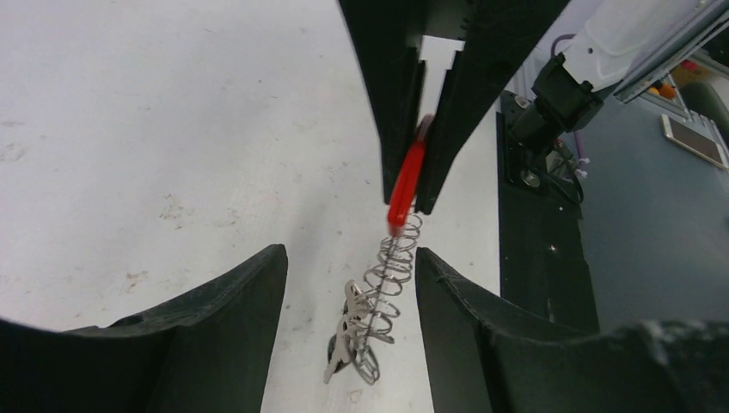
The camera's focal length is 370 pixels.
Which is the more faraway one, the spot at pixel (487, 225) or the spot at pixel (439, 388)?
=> the spot at pixel (487, 225)
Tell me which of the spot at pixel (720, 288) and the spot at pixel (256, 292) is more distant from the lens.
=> the spot at pixel (720, 288)
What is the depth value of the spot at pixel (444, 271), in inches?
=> 4.4 inches
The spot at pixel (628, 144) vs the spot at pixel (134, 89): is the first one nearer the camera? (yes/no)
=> no
